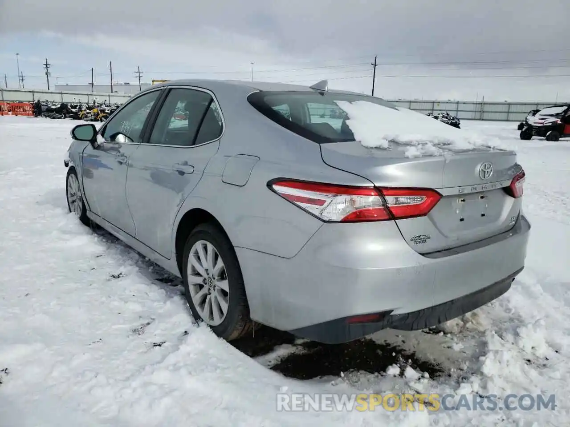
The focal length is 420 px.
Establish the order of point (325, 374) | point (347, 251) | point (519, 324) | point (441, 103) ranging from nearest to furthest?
1. point (347, 251)
2. point (325, 374)
3. point (519, 324)
4. point (441, 103)

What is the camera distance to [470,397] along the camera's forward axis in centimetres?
218

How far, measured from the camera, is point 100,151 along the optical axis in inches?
161

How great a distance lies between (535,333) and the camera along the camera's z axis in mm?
2684

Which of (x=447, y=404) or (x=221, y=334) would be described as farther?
(x=221, y=334)

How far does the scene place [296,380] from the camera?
2328 millimetres

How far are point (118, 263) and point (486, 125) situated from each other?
127ft

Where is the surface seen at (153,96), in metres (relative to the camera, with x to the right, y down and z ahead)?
(-1.11, -1.00, 3.56)

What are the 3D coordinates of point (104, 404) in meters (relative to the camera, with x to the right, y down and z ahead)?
(-0.88, 0.93, 2.05)

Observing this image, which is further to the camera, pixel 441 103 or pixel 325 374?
pixel 441 103

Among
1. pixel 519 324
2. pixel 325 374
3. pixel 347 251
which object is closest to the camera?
pixel 347 251

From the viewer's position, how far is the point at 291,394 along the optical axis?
2193mm

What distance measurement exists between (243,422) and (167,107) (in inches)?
93.7

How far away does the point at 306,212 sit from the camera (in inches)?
78.2

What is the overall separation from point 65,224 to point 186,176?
9.35 feet

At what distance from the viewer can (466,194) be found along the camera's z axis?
85.2 inches

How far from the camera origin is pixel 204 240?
2629 millimetres

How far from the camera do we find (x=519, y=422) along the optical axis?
201 centimetres

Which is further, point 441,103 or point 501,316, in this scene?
point 441,103

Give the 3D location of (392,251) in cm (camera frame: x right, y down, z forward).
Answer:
(49, 17, 192)

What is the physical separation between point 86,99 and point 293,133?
220 ft

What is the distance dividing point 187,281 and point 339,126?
1.45 meters

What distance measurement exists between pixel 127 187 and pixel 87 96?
65.6m
